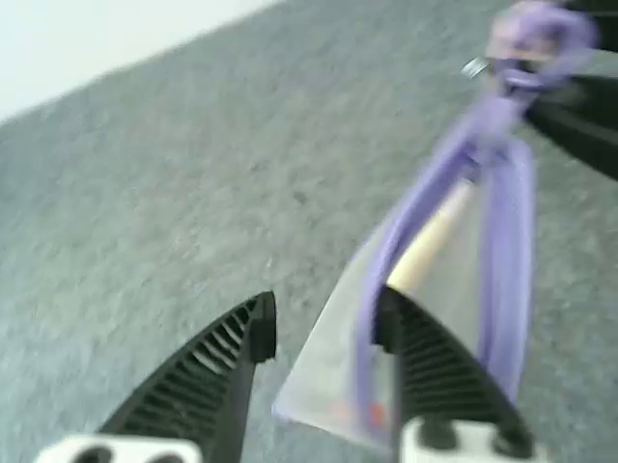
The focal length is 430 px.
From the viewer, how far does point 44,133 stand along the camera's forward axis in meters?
0.42

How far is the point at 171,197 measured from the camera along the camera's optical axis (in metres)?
0.37

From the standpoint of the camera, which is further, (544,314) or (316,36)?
(316,36)

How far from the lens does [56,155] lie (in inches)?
16.19

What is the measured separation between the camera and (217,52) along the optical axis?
0.42 m

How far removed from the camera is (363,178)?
35.0 cm

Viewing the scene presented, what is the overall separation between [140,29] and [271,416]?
1.301 feet

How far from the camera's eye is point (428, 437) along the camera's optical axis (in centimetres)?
7.4

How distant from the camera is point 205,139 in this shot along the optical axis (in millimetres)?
389

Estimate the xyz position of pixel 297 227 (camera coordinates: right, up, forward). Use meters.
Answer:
(-0.012, 0.003, 0.345)

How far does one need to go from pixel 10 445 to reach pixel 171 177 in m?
0.23

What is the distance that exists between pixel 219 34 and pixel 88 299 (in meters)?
0.28

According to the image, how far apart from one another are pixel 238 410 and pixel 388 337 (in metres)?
0.04

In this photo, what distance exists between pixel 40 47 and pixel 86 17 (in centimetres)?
6.0

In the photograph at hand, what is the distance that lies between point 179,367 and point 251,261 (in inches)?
9.64

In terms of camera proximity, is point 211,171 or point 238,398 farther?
point 211,171

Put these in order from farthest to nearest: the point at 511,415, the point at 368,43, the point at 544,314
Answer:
the point at 368,43 → the point at 544,314 → the point at 511,415

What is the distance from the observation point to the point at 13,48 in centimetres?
46.6

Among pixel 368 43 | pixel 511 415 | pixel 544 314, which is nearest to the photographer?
pixel 511 415

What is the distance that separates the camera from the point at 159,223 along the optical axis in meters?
0.36

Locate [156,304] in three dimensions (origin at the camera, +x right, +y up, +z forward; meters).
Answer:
(-0.121, -0.057, 0.340)

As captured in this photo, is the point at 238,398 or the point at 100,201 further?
the point at 100,201

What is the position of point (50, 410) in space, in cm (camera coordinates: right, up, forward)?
(-19.3, -13.3, 32.2)
